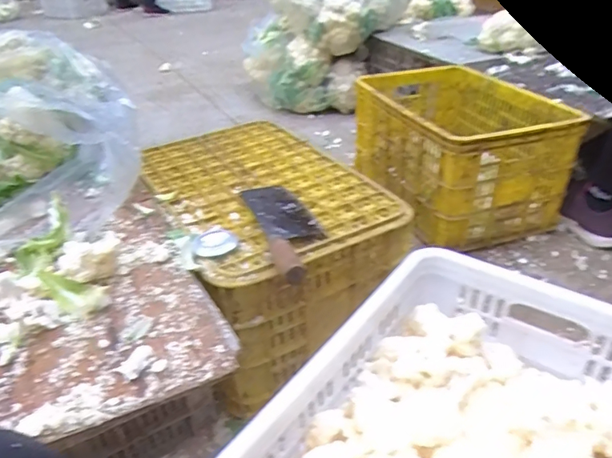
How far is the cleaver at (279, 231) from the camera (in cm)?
75.4
